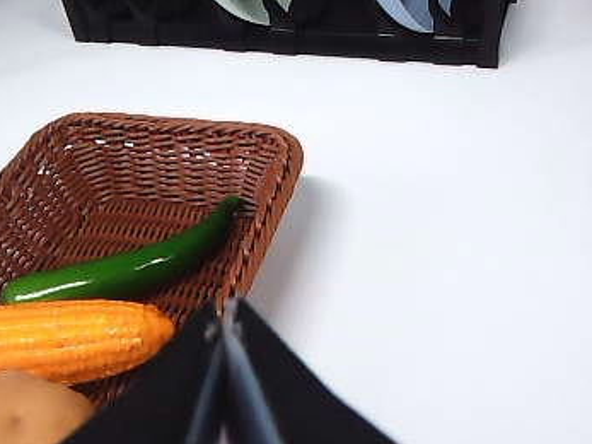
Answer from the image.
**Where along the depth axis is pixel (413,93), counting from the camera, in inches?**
24.2in

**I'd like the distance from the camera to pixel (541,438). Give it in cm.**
39.6cm

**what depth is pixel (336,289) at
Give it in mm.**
476mm

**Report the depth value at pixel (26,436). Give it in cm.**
33.6cm

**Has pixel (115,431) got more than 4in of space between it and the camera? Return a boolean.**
false

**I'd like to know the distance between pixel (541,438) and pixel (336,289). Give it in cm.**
13.9cm

